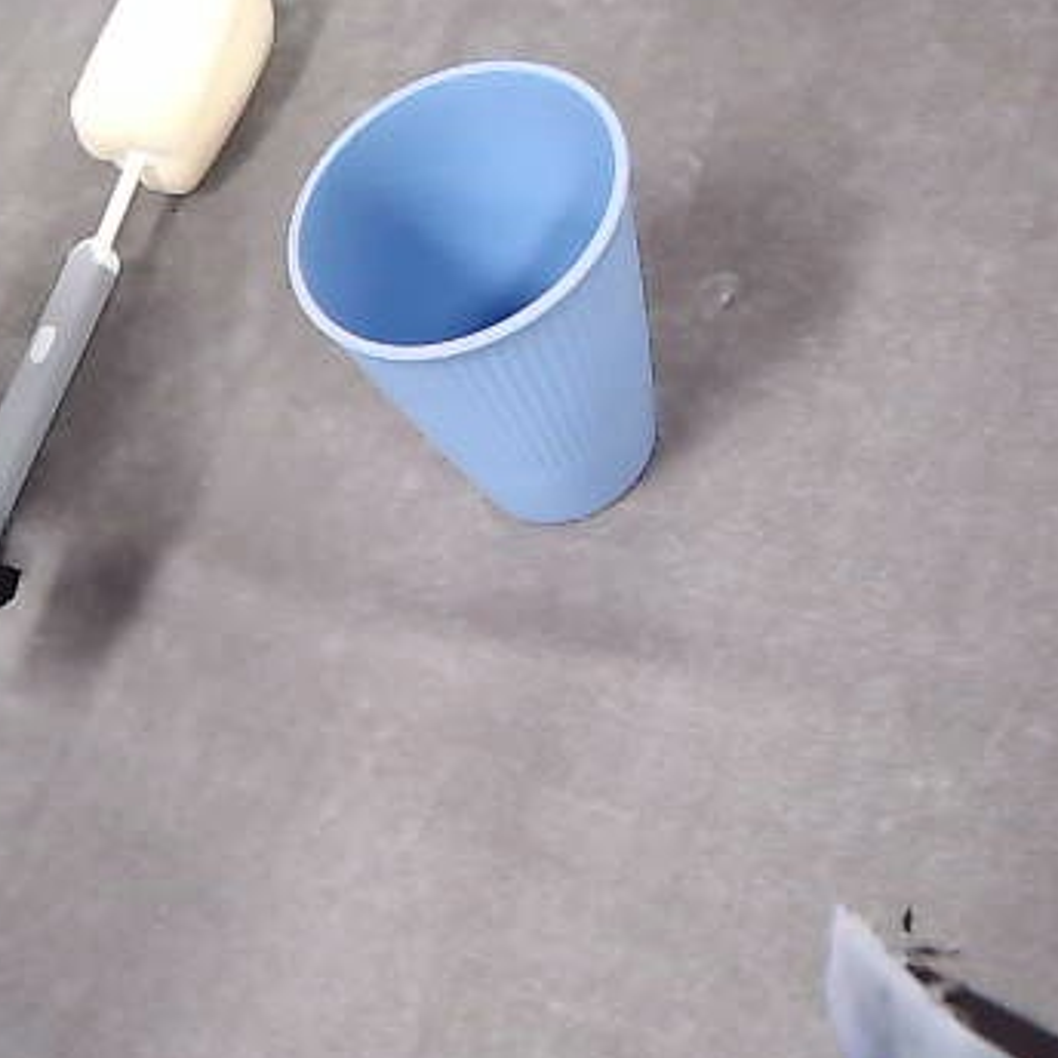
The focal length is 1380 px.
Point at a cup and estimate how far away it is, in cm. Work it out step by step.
Location: (462, 238)
Opposite edges: (443, 73), (490, 495)
Size in the image = sqrt((490 - 443)^2 + (495 - 73)^2) = 425 px
Physical size ≈ 10.8 cm
Distance from the camera = focal length * physical size / size in the image = 1380 * 10.8 / 425 = 35.1 cm
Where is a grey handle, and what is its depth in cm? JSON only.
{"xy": [32, 398], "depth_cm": 48.9}
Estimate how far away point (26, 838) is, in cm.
44.1
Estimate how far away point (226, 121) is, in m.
0.495
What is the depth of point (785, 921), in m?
0.346
